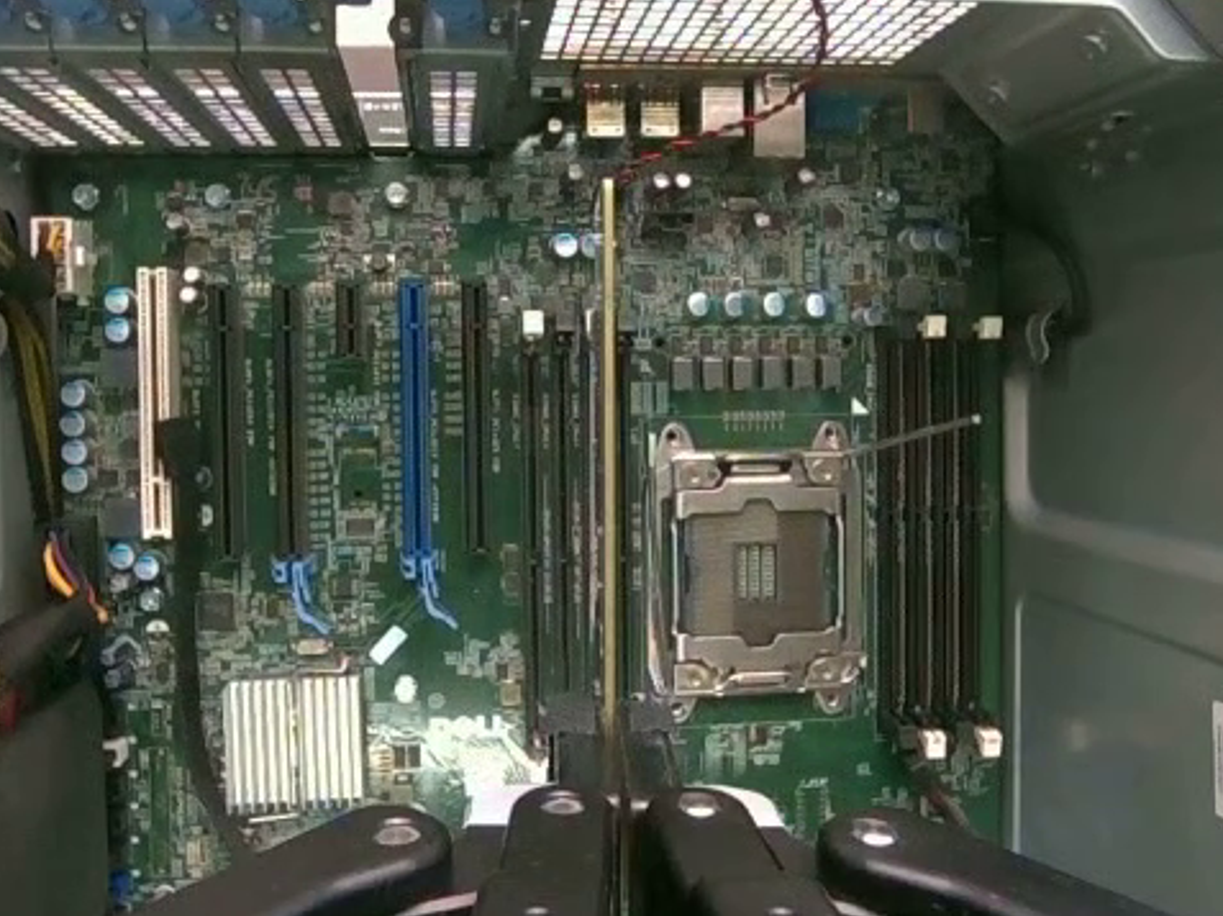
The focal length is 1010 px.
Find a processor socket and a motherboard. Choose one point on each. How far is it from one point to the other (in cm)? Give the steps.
Processor socket: at (755, 606), depth ≈ 34.8 cm
Motherboard: at (334, 365), depth ≈ 33.5 cm
Offset across the image ≈ 16.4 cm
Depth offset = 34.8 - 33.5 = 1.3 cm
Total distance = √(offset across the image² + depth offset²) = √(16.4² + 1.3²) = 16.5 cm
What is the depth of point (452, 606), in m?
0.34
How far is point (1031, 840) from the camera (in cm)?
35.0
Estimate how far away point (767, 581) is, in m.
0.35
